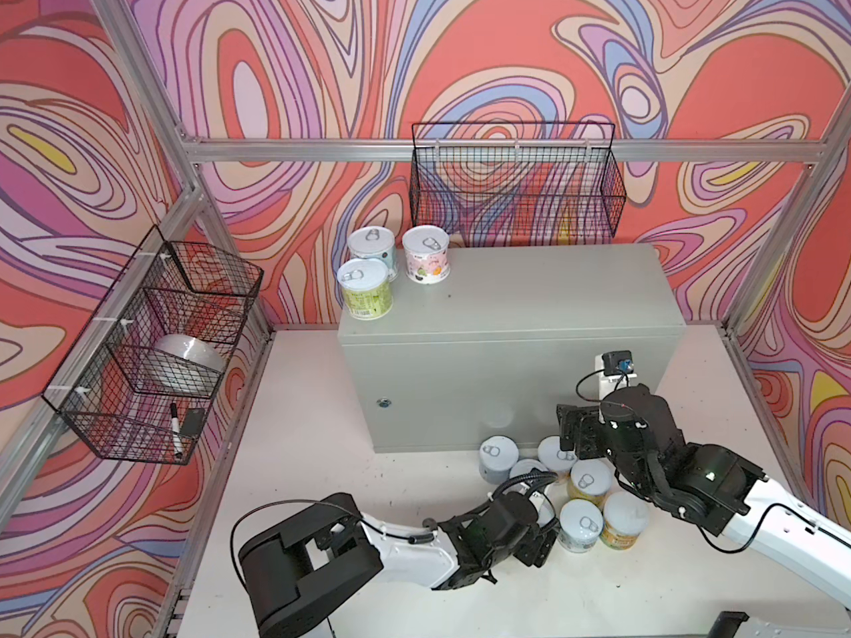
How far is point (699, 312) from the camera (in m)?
1.284
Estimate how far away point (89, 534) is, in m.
0.708
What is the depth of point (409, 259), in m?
0.781
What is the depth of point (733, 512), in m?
0.476
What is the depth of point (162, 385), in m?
0.753
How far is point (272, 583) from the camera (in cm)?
45.6
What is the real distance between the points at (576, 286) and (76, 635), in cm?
88.7
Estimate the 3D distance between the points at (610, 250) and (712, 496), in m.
0.532
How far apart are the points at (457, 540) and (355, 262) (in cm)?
43.7
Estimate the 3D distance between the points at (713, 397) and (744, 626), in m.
0.560
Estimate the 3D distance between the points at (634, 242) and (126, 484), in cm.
108.6
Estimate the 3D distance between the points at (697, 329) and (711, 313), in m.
0.064
